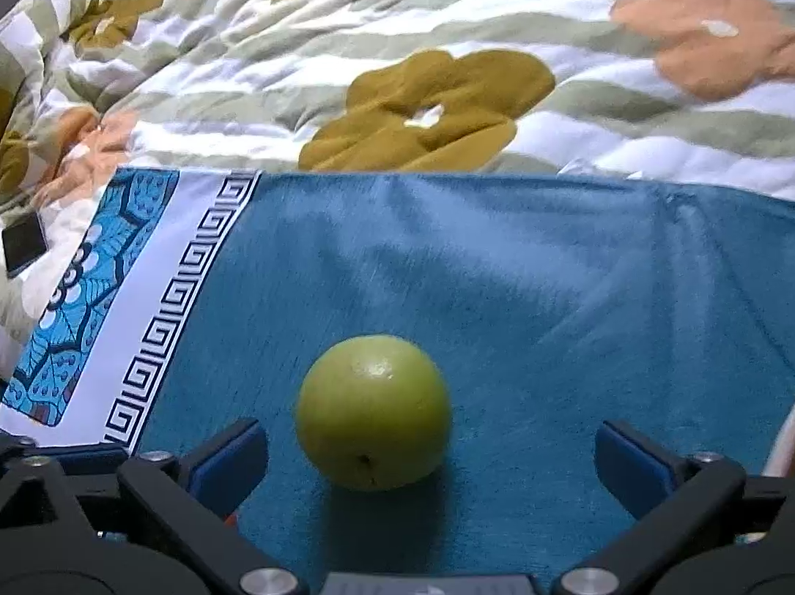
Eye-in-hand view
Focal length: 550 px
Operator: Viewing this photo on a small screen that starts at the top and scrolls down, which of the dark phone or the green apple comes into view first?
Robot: the dark phone
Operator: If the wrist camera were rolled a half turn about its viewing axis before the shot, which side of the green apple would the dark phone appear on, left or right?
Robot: right
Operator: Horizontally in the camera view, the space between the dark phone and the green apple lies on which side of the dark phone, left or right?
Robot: right
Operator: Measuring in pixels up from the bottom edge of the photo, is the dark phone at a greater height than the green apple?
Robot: yes
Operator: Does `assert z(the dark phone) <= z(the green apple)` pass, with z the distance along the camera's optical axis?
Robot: no
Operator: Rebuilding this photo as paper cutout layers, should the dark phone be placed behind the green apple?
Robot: yes
